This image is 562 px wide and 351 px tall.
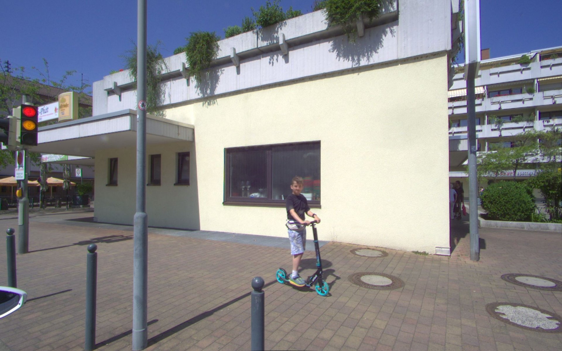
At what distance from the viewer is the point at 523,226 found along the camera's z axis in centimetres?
966

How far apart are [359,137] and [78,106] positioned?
26.4 feet

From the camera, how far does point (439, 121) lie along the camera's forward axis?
573 centimetres

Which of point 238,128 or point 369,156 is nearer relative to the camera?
point 369,156

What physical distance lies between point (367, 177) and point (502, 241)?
421 centimetres

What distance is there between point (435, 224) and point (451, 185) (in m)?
0.80

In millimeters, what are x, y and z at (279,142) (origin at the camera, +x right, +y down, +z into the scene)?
(-52, -968, 7423)

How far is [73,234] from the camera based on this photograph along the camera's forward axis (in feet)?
26.4

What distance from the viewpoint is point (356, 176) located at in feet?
21.3

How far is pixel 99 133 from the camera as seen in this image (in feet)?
25.1

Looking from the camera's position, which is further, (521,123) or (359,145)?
(521,123)

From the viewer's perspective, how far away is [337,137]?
6687 millimetres

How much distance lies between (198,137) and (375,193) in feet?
17.8

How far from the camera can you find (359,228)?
6395 mm

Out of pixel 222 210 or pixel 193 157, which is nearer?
pixel 222 210

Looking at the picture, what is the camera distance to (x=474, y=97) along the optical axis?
17.4 feet

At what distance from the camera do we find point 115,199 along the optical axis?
10.6m

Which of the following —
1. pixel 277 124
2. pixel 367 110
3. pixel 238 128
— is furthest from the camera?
pixel 238 128

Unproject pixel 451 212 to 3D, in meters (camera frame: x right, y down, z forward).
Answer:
(3.29, 0.59, 5.55)

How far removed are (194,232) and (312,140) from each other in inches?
164

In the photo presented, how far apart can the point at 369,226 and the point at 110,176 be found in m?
9.67

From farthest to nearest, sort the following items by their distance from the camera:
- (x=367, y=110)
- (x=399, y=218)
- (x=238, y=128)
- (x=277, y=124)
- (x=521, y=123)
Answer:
1. (x=521, y=123)
2. (x=238, y=128)
3. (x=277, y=124)
4. (x=367, y=110)
5. (x=399, y=218)

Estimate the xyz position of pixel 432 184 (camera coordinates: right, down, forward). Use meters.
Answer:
(3.04, 0.06, 5.77)
